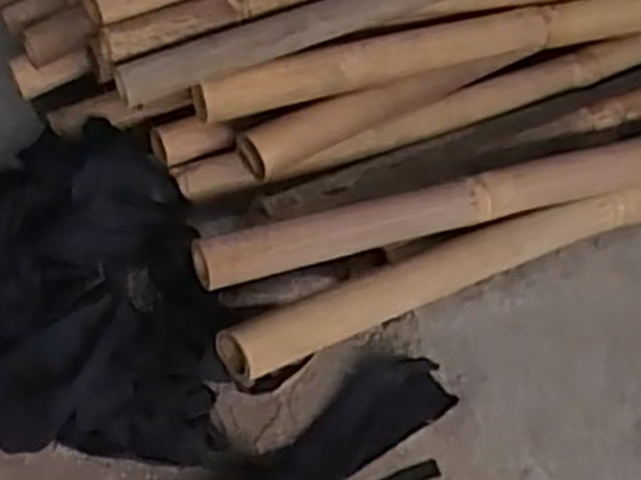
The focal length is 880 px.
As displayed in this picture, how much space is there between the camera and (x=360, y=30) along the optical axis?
0.616 metres

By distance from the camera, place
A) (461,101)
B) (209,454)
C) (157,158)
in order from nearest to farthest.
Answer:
1. (209,454)
2. (157,158)
3. (461,101)

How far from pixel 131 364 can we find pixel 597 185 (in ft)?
1.144

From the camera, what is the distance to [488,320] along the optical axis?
0.680 metres

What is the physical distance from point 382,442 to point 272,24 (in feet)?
0.924

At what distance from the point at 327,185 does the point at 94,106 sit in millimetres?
186

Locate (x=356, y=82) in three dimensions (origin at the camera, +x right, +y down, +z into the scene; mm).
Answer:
(23, -112, 634)

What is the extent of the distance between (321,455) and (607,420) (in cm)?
19.3

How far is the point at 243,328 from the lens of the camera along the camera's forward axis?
536 mm

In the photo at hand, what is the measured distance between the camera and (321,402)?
0.600m

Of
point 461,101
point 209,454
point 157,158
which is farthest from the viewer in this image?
point 461,101

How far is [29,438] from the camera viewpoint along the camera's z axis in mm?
523

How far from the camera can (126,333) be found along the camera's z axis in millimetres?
549

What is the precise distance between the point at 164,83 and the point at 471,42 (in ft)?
0.795

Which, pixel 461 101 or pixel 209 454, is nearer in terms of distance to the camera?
pixel 209 454

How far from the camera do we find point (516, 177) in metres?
0.640

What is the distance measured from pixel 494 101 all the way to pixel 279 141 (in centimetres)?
21.0

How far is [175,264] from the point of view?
62.3cm

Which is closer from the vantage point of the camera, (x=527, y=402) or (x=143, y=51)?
(x=143, y=51)

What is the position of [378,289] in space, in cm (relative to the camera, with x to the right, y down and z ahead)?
(3.4, 3.1, 57.6)

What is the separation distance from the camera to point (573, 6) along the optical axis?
70.6cm

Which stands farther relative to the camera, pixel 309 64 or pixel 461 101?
pixel 461 101

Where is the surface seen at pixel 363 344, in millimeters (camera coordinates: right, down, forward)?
(27, 72, 634)
